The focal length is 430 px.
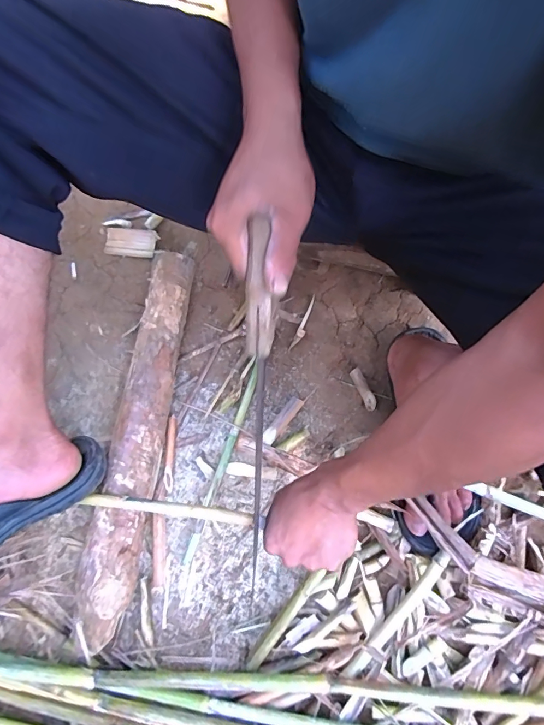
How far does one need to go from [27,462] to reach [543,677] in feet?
2.010

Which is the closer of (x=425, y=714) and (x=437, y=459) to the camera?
(x=437, y=459)

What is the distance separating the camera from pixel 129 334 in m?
0.634

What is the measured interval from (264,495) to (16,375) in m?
0.322

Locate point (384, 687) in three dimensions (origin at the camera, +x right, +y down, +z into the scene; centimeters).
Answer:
(11.9, 34.5, 45.2)

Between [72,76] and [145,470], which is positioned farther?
[145,470]

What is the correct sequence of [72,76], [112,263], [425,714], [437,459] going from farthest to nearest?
[112,263], [425,714], [72,76], [437,459]

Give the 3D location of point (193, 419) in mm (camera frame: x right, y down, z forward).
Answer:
(-108, 78, 587)

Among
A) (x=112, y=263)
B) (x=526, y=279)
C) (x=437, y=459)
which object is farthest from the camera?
(x=112, y=263)

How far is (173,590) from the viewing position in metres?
0.522

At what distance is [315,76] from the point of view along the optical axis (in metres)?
0.305

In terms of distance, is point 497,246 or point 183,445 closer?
point 497,246

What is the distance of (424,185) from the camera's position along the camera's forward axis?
35.2cm

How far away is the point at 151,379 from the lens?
1.794 ft

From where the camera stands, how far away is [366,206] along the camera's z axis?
0.376 meters

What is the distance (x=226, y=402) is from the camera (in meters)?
0.587

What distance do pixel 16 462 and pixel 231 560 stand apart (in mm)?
273

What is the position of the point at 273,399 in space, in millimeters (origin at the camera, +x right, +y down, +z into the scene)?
(2, 52, 601)

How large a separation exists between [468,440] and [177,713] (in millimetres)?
433

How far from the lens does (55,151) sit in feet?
1.275

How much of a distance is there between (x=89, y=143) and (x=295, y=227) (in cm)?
22.8

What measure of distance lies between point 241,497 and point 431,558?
9.30 inches

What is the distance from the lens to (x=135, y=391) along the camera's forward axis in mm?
546
